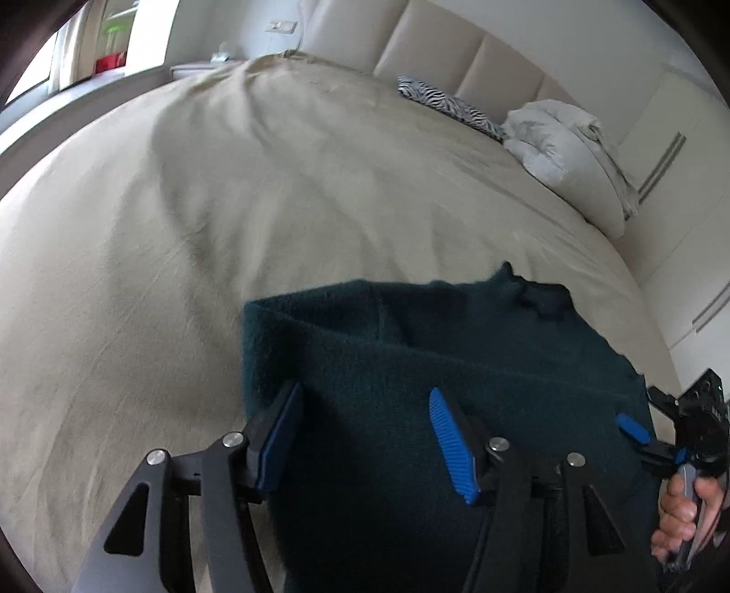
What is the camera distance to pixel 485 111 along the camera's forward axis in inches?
45.67

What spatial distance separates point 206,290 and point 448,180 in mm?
349

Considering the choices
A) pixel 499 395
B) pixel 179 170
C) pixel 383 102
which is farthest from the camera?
pixel 383 102

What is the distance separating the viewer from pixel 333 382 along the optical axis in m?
0.113

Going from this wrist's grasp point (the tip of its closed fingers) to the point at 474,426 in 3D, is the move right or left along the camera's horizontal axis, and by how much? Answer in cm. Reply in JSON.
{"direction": "right", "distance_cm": 3.7}

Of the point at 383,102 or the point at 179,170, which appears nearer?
the point at 179,170

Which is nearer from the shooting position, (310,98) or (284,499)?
(284,499)

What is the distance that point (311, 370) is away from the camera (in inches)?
4.48

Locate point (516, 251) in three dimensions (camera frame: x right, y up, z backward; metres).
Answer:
(0.184, 0.080, -0.301)

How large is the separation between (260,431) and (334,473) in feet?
0.125

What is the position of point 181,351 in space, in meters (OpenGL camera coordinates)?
(-0.080, -0.015, -0.103)

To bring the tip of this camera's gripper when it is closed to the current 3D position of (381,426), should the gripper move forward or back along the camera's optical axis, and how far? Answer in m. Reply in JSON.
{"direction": "back", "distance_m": 0.023}

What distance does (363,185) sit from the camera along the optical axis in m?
0.244

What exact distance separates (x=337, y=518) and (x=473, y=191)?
423mm

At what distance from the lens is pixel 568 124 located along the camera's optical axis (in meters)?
0.701

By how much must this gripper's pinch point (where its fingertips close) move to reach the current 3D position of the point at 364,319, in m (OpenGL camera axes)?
(0.000, 0.033, -0.014)

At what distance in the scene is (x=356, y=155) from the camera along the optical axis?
0.283m

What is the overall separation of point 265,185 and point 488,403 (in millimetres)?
213

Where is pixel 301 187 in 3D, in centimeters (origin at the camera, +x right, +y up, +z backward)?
(-5.2, 10.4, -20.6)

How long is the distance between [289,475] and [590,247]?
85.3cm

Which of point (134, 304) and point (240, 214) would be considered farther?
point (240, 214)

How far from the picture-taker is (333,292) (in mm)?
144

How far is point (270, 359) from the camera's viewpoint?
108 millimetres

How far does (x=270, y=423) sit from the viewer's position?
80 millimetres

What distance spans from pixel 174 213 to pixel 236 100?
301mm

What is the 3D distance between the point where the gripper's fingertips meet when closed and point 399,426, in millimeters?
28

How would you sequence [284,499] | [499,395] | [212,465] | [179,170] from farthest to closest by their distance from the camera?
[179,170] > [499,395] > [284,499] > [212,465]
